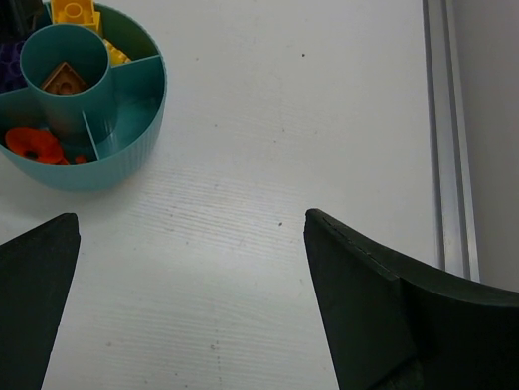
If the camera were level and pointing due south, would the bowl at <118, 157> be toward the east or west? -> east
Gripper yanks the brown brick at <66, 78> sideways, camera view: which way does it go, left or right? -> right
